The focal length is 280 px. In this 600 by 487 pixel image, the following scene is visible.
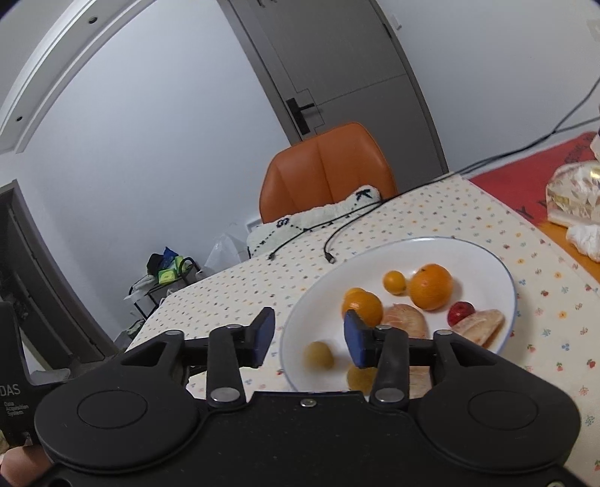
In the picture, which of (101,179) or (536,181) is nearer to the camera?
(536,181)

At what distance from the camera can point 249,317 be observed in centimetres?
37.7

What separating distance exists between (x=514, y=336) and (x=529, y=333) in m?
0.014

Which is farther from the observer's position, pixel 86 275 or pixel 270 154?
pixel 86 275

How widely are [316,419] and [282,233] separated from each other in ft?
2.661

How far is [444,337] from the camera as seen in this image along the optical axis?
0.086 metres

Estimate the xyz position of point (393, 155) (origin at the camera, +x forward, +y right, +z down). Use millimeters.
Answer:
(1612, 522, -568)

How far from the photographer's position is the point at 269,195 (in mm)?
931

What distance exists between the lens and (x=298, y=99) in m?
1.483

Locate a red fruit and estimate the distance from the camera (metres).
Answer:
(460, 312), 0.191 metres

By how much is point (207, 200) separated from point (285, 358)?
5.658ft

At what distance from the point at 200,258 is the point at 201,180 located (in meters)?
0.578

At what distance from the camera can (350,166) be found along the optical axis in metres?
0.823

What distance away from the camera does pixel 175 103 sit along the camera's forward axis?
4.897 ft

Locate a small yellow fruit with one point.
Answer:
(318,355)

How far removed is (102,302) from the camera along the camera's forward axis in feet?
7.158

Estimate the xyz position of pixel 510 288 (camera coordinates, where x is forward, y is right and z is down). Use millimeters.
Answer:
(166, 149, 30)

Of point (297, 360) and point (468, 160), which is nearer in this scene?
point (297, 360)

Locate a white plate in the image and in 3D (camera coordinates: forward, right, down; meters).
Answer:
(488, 259), at (0.208, 0.156, 0.010)

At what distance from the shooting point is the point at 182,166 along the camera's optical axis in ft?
5.468
